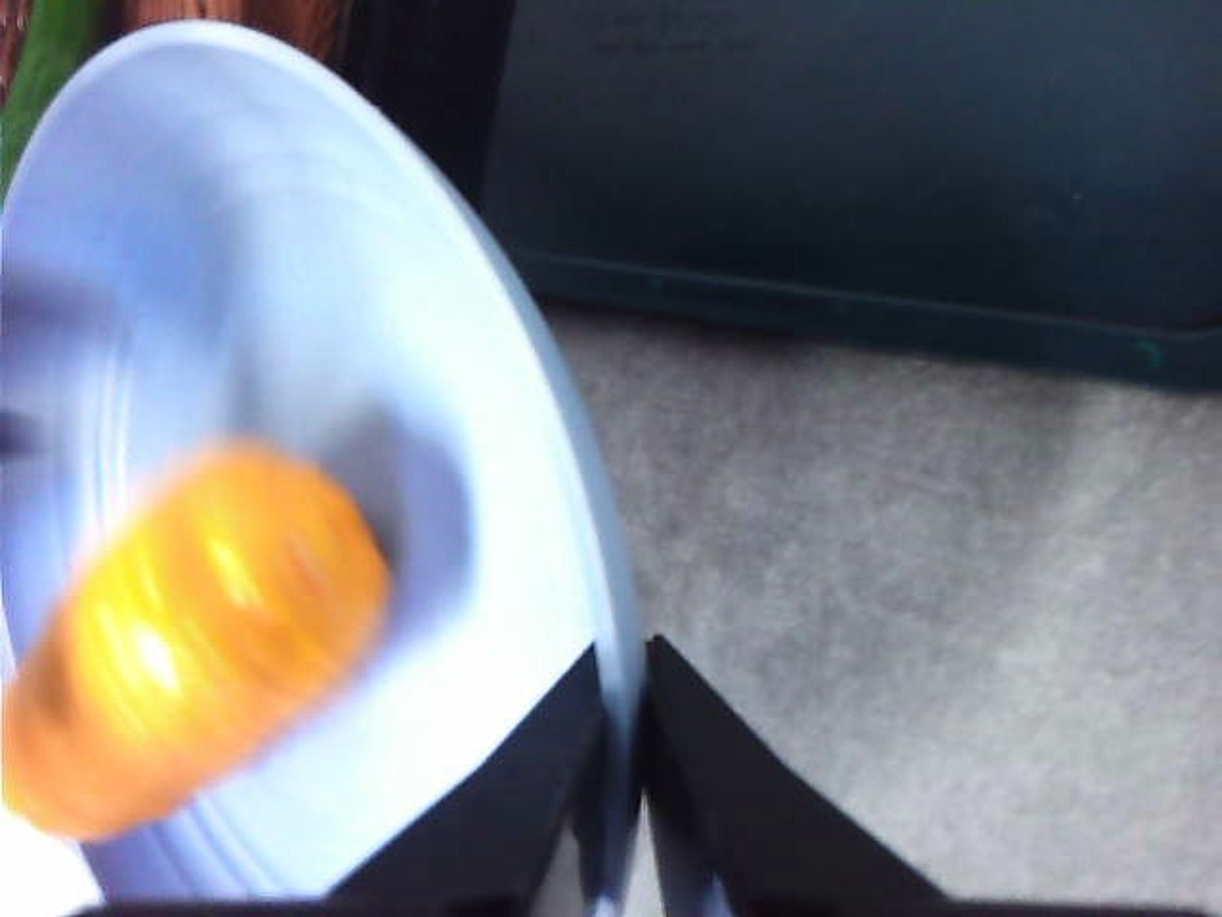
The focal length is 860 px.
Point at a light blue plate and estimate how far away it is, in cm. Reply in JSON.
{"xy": [287, 287], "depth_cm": 15.7}
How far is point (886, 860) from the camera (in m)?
0.07
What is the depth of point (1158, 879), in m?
0.16
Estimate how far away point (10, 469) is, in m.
0.20
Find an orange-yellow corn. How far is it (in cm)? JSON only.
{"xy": [191, 640], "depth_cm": 14.4}
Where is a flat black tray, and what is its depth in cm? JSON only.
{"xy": [860, 153], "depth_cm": 19.6}
